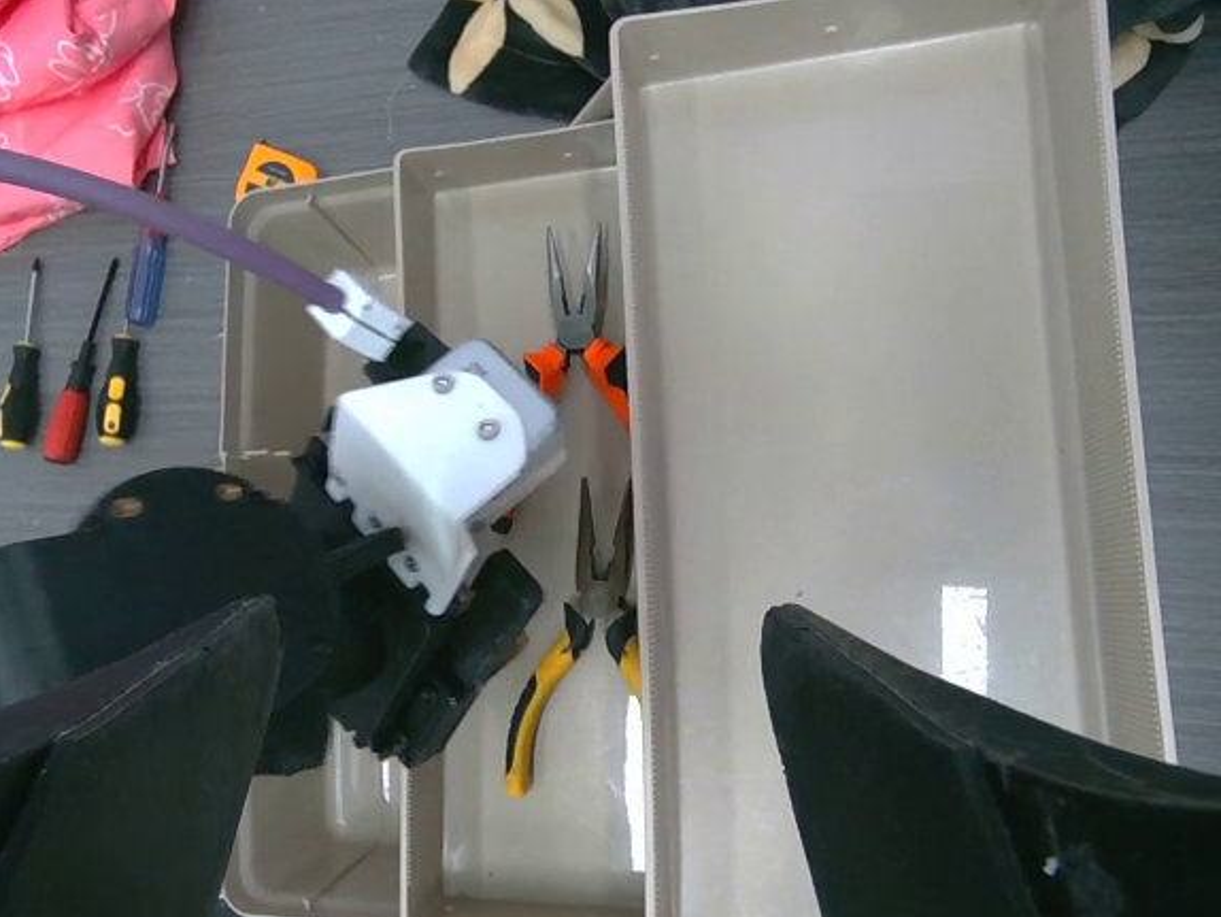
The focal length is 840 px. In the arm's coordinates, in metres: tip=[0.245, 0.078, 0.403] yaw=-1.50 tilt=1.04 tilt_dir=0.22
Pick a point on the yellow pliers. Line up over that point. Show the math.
Yellow pliers: at (598, 598)
Spot straight below the gripper: (632, 628)
Offset right in the image ≈ -0.028 m
Offset up in the image ≈ 0.016 m
Image right, in the arm's axes = (cos(yaw), sin(yaw)) = (cos(-1.50), sin(-1.50)) = (0.071, -0.997)
Image up, in the arm's axes = (-sin(yaw), cos(yaw)) = (0.997, 0.071)
Move = offset right × image right + offset up × image up = -0.028 × (0.071, -0.997) + 0.016 × (0.997, 0.071) = (0.014, 0.029) m
New position = tip + move = (0.245, 0.078) + (0.014, 0.029) = (0.259, 0.107) m
Length of the move = √(0.014² + 0.029²) = 0.032 m
Lined up to begin with (within 0.02 m)? 0.032 ≥ 0.02, so no
